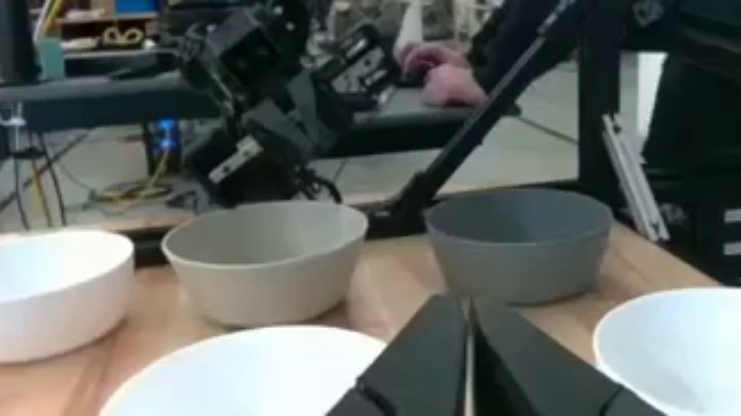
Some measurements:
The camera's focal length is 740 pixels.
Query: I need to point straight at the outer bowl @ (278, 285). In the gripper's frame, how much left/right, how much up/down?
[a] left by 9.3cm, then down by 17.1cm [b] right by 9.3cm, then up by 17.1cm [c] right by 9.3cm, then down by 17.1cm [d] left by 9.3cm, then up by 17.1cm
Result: a
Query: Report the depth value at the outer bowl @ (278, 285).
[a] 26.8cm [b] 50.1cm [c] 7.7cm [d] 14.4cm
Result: b
